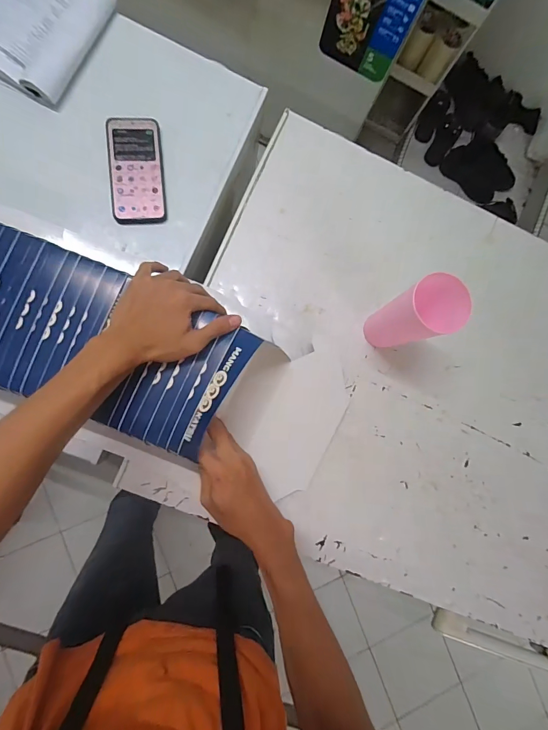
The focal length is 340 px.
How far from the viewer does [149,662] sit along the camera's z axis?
1.335 ft

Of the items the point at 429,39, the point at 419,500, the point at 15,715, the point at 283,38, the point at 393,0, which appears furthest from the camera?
the point at 429,39

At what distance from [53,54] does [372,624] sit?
1961 mm

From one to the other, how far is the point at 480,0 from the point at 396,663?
2350 millimetres

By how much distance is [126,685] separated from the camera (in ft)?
1.26

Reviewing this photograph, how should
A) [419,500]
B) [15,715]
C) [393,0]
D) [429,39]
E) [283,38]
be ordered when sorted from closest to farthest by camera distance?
[15,715] < [419,500] < [393,0] < [283,38] < [429,39]

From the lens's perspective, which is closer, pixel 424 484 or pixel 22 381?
pixel 22 381

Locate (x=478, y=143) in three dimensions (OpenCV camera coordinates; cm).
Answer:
(81.5, -88.3, 136.7)

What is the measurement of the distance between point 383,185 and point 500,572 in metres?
0.71

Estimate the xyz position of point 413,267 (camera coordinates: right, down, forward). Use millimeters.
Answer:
(275, -194, 679)

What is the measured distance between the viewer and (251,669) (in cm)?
43.5

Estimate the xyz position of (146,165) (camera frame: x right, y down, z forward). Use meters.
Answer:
(-0.199, -0.312, 0.536)

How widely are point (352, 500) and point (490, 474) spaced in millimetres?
248

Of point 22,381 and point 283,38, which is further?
point 283,38

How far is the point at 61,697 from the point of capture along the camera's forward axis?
0.39m

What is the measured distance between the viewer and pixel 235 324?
41.0cm

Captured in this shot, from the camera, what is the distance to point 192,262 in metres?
0.56

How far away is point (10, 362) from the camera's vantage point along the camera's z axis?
390mm

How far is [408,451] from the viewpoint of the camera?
0.57 meters

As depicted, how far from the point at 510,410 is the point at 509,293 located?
22.8 centimetres

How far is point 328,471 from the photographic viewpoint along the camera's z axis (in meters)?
0.55

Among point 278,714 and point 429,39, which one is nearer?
point 278,714

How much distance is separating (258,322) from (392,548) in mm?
425
